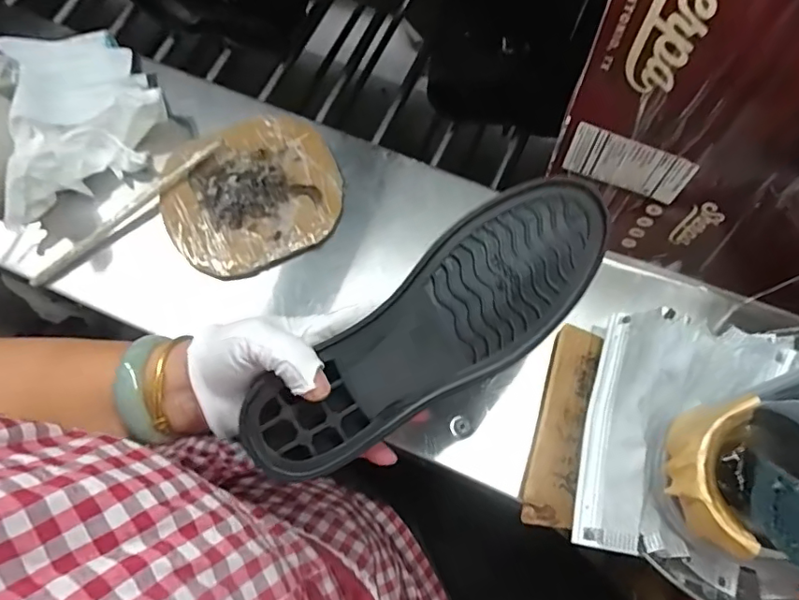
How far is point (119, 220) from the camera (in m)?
0.467
